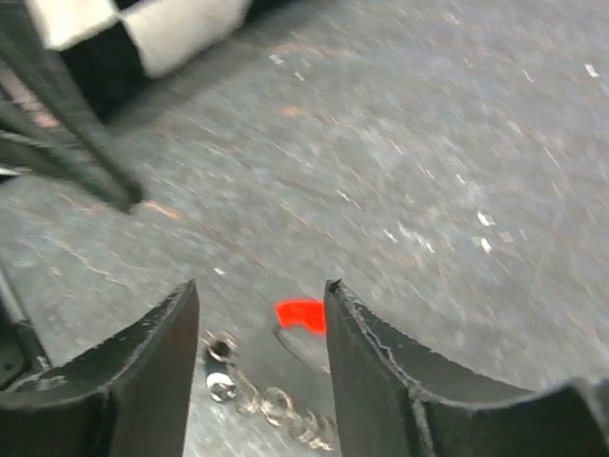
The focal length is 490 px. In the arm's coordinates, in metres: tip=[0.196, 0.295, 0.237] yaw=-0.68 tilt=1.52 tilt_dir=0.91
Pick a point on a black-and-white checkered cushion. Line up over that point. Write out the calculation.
Black-and-white checkered cushion: pixel (163, 11)
Where the gripper would land: (340, 452)
Offset right in the image ≈ -0.134 m
Offset up in the image ≈ 0.406 m
Image right, in the arm's axes = (cos(yaw), sin(yaw)) = (cos(-0.68), sin(-0.68)) = (0.778, -0.629)
Image up, in the arm's axes = (-sin(yaw), cos(yaw)) = (0.629, 0.778)
Move = offset right * image right + offset up * image up = -0.134 * (0.778, -0.629) + 0.406 * (0.629, 0.778) = (0.151, 0.400) m
New position = tip + move = (0.196, 0.295) + (0.151, 0.400) = (0.347, 0.695) m
Distance to move = sqrt(0.151^2 + 0.400^2) = 0.428 m
Lined up before moving (within 0.02 m)? 0.428 >= 0.02, so no
